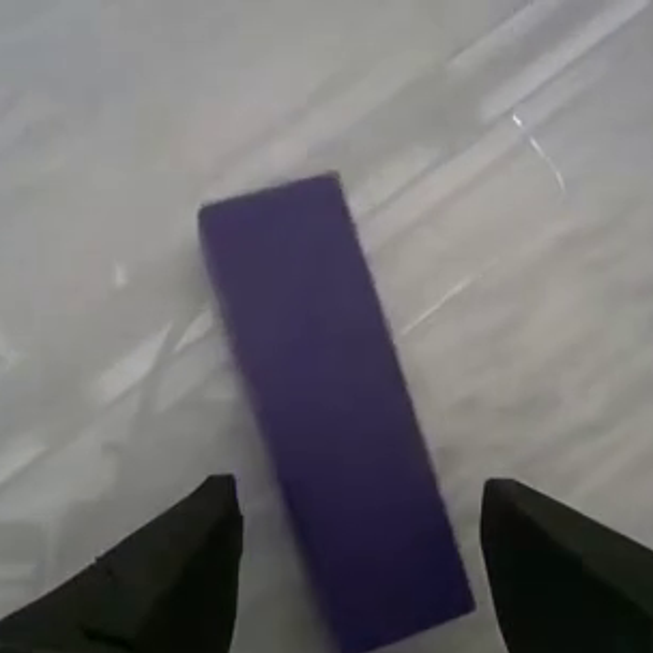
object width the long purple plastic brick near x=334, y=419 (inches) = 1.0
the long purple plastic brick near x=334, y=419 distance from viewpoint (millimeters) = 114
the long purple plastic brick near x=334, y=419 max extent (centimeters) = 7.7
